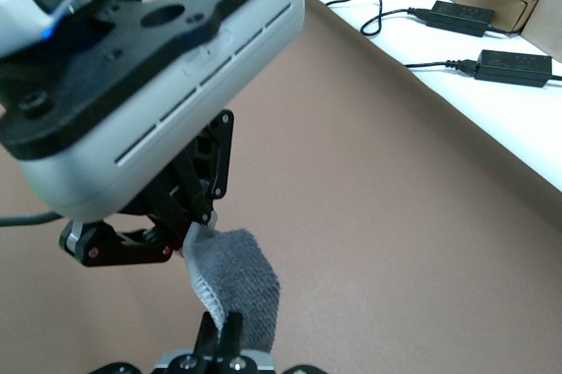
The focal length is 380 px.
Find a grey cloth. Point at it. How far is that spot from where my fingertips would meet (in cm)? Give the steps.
Where the fingertips would meet: at (224, 335), depth ≈ 16.4 cm
Grey cloth: at (232, 278), depth ≈ 16.0 cm
Ahead = object depth − fingertip depth = 16.0 − 16.4 = -0.4 cm
Right of the fingertips ≈ 0.4 cm
Down from the fingertips ≈ -2.5 cm
Total distance = √(ahead² + right² + down²) = √((-0.4)² + 0.4² + (-2.5)²) = 2.6 cm
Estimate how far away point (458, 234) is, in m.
0.517
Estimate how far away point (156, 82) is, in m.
0.114
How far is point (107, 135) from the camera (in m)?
0.106
